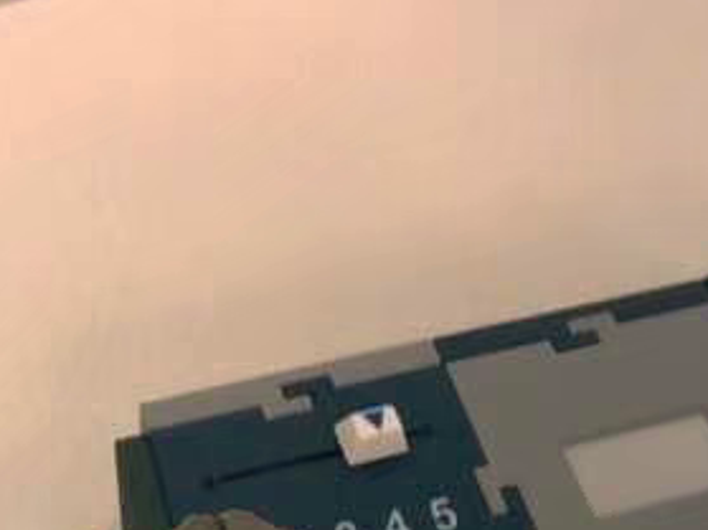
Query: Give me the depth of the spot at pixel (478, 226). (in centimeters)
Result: 51.6
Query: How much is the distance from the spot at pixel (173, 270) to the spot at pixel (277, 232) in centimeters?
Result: 5.1
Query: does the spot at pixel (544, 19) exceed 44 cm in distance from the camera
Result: Yes
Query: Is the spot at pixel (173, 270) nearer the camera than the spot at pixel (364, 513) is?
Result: No
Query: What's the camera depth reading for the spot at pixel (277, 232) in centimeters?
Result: 49.9
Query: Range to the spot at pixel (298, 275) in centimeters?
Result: 48.7
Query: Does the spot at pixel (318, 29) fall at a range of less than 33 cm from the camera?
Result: No
